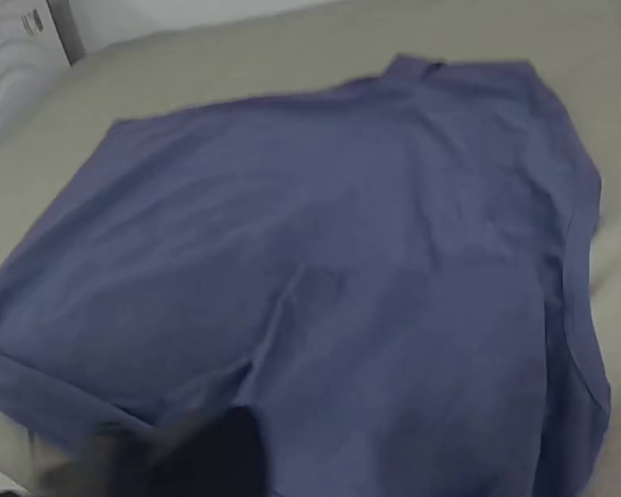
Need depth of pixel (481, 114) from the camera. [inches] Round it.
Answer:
Its depth is about 15 in.
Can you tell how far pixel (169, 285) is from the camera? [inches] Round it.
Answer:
I'd estimate 13 in.
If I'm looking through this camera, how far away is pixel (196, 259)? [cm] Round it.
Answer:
Maybe 34 cm.
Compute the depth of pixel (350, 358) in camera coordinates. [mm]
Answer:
241 mm or so.
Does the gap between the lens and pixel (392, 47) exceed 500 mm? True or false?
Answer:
true
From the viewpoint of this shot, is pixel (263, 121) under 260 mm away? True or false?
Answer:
false
